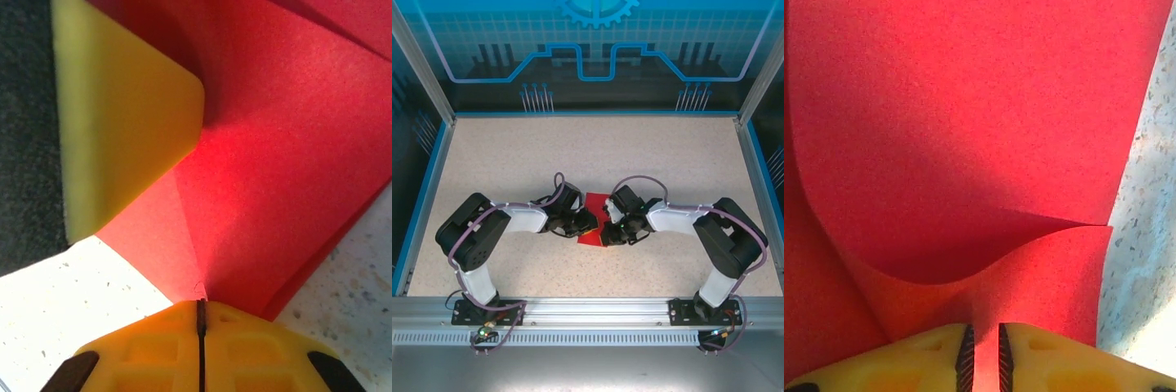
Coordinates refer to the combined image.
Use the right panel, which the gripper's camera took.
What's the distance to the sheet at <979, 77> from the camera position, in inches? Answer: 2.9
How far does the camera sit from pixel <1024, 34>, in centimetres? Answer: 7.6
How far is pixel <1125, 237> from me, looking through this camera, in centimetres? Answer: 13.4
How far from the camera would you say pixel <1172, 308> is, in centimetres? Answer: 19.3
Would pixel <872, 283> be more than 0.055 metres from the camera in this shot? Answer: Yes
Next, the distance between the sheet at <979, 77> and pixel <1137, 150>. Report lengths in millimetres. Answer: 67
